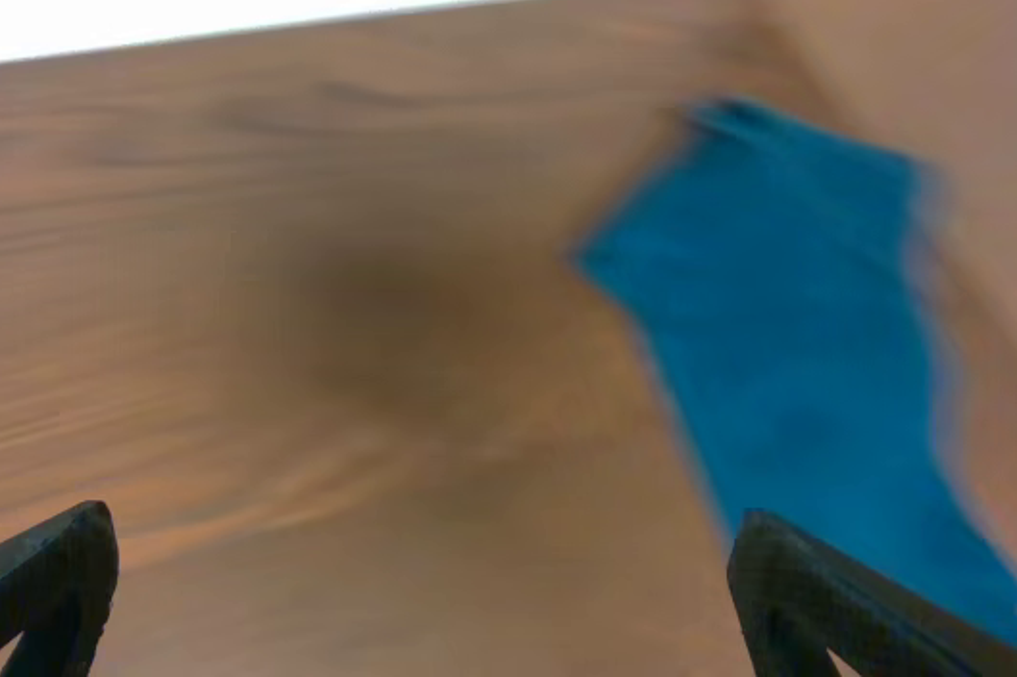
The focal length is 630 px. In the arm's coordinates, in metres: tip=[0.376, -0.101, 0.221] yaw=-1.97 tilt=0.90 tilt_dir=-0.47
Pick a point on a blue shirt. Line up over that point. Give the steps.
Blue shirt: pixel (814, 351)
Going straight down, the gripper lands at: (376, 616)
Offset right in the picture ≈ 0.268 m
Offset up in the picture ≈ 0.155 m
Picture right, in the arm's axes = (cos(yaw), sin(yaw)) = (cos(-1.97), sin(-1.97)) = (-0.389, -0.921)
Picture up, in the arm's axes = (-sin(yaw), cos(yaw)) = (0.921, -0.389)
Move = offset right × picture right + offset up × picture up = 0.268 × (-0.389, -0.921) + 0.155 × (0.921, -0.389) = (0.039, -0.307) m
Target = tip + move = (0.376, -0.101) + (0.039, -0.307) = (0.415, -0.408) m
Distance to move = √(0.039² + (-0.307)²) = 0.309 m
Lined up before moving (within 0.02 m)? 0.309 ≥ 0.02, so no
